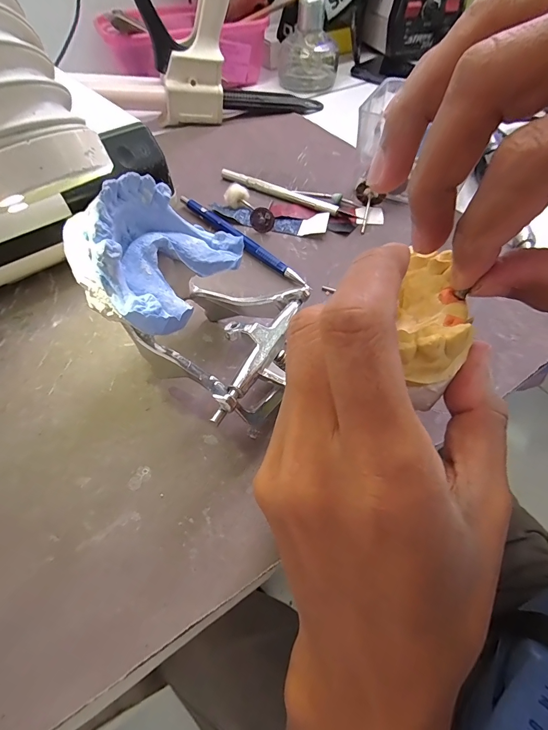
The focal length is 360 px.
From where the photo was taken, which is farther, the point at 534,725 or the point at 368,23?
the point at 368,23

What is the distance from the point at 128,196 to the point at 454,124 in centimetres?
13.1

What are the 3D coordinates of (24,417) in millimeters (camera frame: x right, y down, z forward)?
(-130, 27, 186)

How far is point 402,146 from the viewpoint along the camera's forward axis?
4.53 inches

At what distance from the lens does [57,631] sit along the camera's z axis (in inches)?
5.35

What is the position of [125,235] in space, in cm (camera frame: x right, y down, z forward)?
(-7.0, -6.1, 16.7)

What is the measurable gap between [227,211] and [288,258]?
0.236 ft

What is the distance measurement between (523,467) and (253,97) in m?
1.213

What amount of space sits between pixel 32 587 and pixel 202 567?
68mm

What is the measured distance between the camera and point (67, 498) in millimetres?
163

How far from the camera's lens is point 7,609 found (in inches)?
5.47

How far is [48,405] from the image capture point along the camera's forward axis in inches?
7.53

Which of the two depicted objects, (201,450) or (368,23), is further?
(368,23)

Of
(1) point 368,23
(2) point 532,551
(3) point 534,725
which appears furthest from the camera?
(1) point 368,23

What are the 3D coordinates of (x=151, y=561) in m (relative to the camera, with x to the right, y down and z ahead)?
(-0.051, 0.083, 0.150)

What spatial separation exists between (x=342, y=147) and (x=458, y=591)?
0.390 m

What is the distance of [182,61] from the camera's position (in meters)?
0.346

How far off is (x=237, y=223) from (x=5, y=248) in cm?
15.4

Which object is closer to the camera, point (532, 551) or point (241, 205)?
point (241, 205)

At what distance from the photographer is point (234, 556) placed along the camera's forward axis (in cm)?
15.0

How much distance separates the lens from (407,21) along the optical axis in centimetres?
48.1

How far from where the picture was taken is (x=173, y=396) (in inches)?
7.65

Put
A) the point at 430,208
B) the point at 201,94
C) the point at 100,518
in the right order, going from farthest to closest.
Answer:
1. the point at 201,94
2. the point at 100,518
3. the point at 430,208
